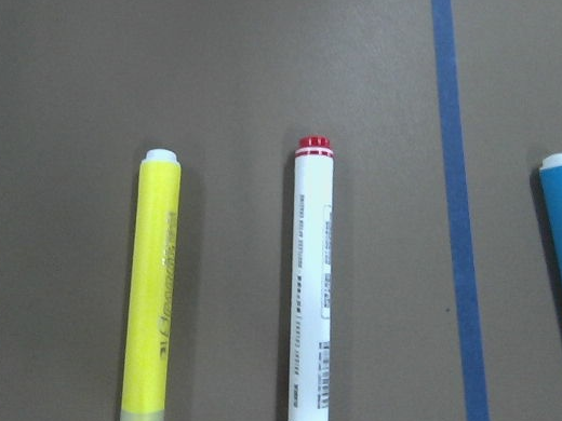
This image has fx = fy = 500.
1. How far into the scene is the yellow marker, counting from the camera, in meters? No need to be exact. Tell me briefly.
0.18 metres from the camera.
2. Point to a red pen.
(310,289)
